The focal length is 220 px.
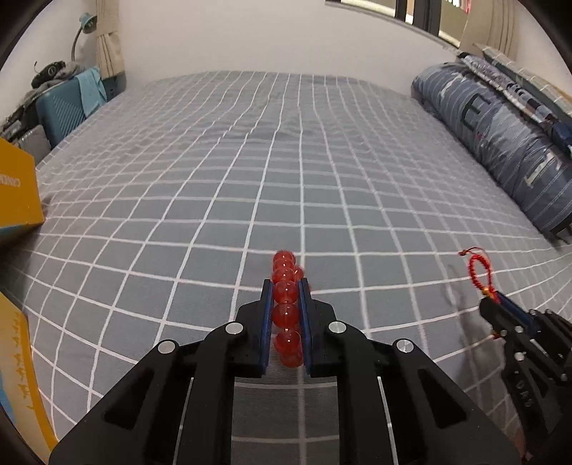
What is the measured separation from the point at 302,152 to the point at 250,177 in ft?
0.39

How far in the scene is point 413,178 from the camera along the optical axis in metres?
0.33

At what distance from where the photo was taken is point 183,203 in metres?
0.23

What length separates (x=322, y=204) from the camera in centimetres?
24.6

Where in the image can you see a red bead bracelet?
(286, 311)

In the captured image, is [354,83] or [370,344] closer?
[370,344]

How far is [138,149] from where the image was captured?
34.2 cm

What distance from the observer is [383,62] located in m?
0.68

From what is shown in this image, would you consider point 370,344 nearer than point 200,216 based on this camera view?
Yes

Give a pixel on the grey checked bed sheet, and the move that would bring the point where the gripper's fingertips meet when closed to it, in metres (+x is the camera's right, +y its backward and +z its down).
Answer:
(250, 179), offset (-0.044, -0.144, -0.106)

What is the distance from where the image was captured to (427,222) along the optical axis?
0.790 feet

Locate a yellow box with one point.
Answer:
[16,193]

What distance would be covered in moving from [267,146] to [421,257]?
29.1 centimetres

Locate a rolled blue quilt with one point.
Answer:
(501, 143)

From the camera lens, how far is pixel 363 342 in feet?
0.22

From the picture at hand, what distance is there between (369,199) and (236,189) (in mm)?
166

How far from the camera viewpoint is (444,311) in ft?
0.49

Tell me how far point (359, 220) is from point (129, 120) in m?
0.69

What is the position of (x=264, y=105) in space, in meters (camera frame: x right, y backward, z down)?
(-0.058, -0.542, -0.364)

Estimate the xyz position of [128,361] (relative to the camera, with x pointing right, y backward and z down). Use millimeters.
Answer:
(-109, -105, 88)

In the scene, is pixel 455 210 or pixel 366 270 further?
pixel 455 210
